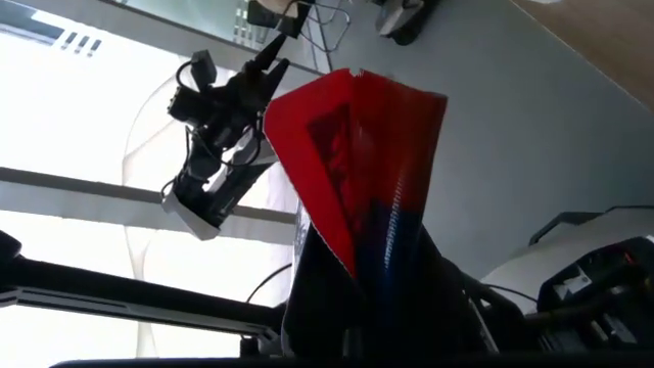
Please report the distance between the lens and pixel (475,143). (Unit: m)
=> 1.51 meters
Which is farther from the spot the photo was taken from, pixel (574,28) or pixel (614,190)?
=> pixel (614,190)
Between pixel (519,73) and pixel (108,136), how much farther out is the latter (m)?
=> 0.68 meters
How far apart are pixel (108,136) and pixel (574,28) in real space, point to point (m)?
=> 2.33 meters
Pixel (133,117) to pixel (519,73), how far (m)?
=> 2.21 meters
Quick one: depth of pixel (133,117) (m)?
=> 2.17 meters
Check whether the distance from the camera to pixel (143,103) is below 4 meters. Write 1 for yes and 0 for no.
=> 1
